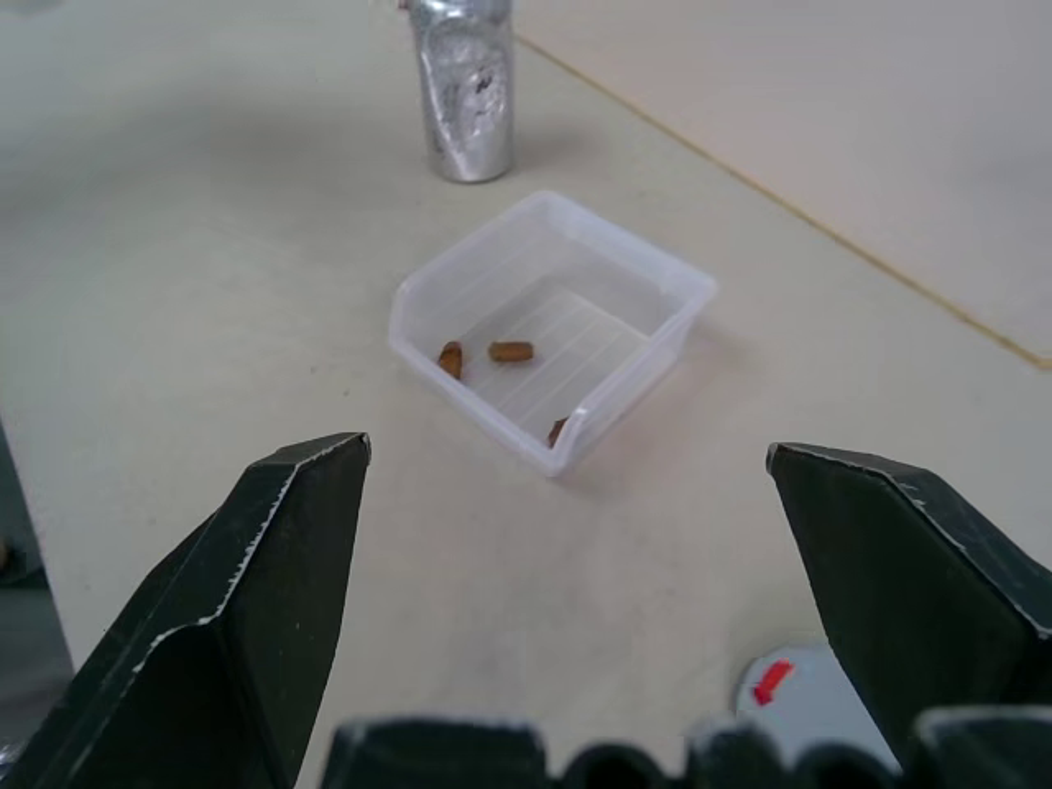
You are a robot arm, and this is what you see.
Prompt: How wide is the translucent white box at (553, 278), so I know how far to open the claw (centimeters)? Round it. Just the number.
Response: 10

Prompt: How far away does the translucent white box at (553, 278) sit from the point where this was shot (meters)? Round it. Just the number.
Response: 0.33

